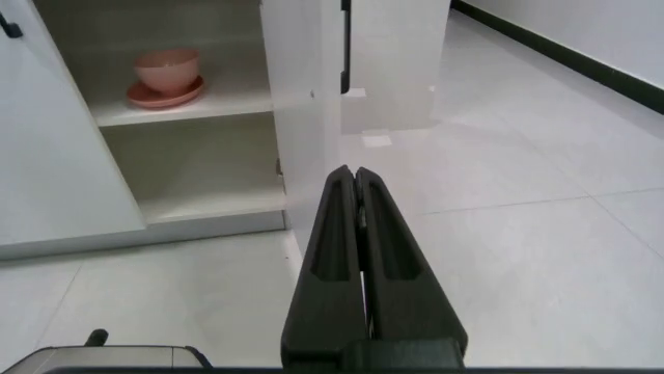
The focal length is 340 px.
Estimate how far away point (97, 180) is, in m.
0.752
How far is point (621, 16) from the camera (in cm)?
141.1
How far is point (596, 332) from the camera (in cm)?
72.8
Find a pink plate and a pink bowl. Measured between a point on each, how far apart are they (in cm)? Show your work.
Pink plate: at (146, 98), depth ≈ 72.0 cm
Pink bowl: at (167, 74), depth ≈ 70.1 cm
Offset across the image ≈ 7.0 cm
Depth offset = 72.0 − 70.1 = 1.9 cm
Total distance = √(offset across the image² + depth offset²) = √(7.0² + 1.9²) = 7.3 cm
